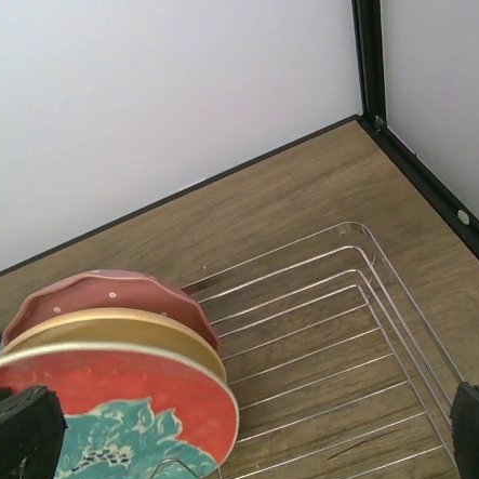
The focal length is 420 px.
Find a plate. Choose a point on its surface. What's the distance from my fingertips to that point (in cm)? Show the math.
Where the fingertips would meet: pixel (255, 411), depth ≈ 9.5 cm
Plate: pixel (101, 324), depth ≈ 30.1 cm
Forward = object depth − fingertip depth = 30.1 − 9.5 = 20.6 cm
Right of the fingertips ≈ -10.7 cm
Down from the fingertips ≈ 1.2 cm
Straight-line distance = √(forward² + right² + down²) = √(20.6² + (-10.7)² + 1.2²) = 23.2 cm
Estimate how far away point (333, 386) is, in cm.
42.7
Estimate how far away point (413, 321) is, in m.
0.442
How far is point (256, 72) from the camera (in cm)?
62.2
